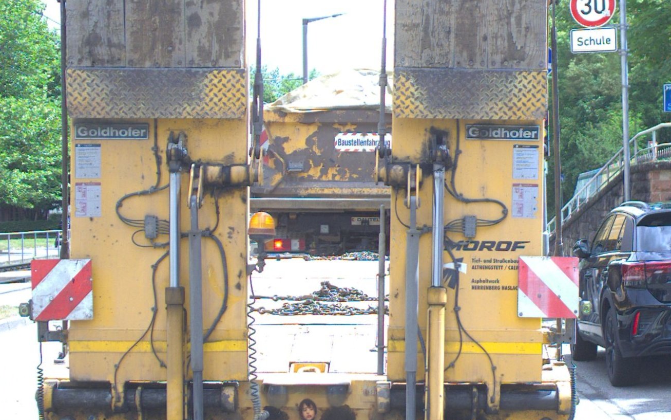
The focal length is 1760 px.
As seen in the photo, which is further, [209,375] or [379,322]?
[379,322]

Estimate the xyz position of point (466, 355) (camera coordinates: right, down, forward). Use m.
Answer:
(0.62, 0.68, 8.24)

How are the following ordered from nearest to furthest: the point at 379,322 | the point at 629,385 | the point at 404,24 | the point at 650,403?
the point at 404,24 < the point at 379,322 < the point at 650,403 < the point at 629,385

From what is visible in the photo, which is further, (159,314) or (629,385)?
(629,385)

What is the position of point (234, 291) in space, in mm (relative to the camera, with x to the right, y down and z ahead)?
(-468, 375, 8191)

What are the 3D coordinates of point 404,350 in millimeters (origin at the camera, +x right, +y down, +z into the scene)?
(325, 657, 8265)

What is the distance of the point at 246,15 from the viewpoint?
8081mm

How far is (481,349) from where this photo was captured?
27.0 ft

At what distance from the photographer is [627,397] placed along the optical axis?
47.1 ft

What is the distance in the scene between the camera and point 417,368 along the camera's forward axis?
8.08m

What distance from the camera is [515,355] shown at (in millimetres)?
8162

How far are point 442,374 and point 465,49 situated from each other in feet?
4.90

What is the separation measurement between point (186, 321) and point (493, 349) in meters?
1.44

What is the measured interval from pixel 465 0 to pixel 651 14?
60.2 ft

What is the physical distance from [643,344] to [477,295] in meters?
6.37

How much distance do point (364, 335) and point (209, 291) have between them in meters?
1.38

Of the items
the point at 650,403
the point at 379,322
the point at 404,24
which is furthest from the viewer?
the point at 650,403

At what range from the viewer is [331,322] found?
402 inches

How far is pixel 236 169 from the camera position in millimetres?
8258

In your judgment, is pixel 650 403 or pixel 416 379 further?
pixel 650 403

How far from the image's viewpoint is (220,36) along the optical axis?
8084mm

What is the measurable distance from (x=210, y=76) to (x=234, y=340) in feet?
4.01

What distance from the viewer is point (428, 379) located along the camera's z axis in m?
8.20
